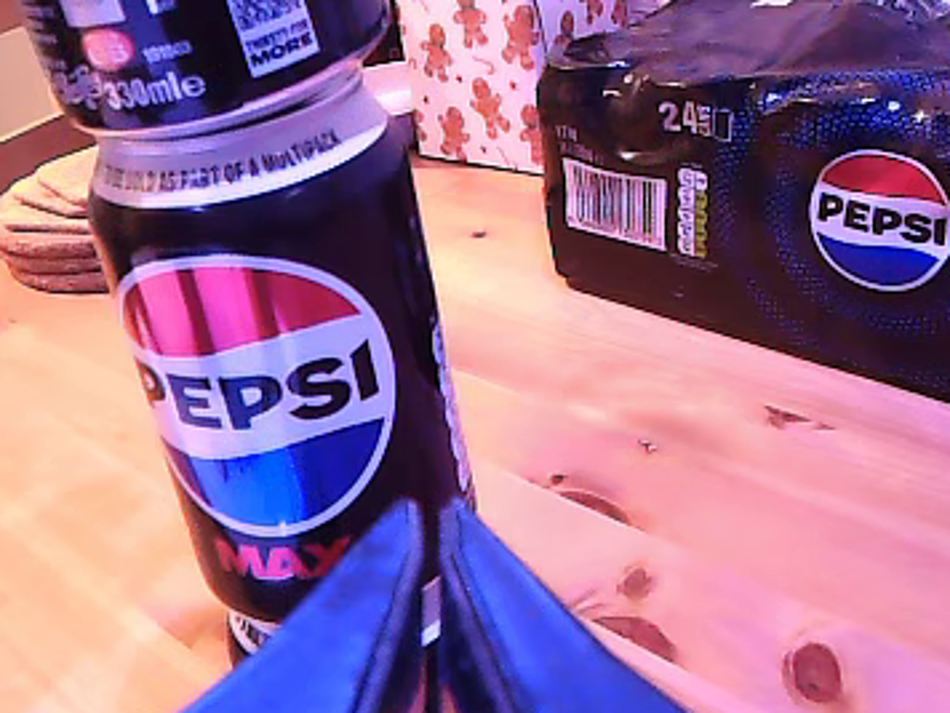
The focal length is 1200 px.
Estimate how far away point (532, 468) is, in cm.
49.0
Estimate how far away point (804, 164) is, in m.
0.49
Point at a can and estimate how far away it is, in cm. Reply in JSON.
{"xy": [265, 257], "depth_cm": 21.7}
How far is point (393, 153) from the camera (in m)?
0.23
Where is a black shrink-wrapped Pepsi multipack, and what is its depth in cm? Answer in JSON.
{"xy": [935, 164], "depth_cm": 44.6}
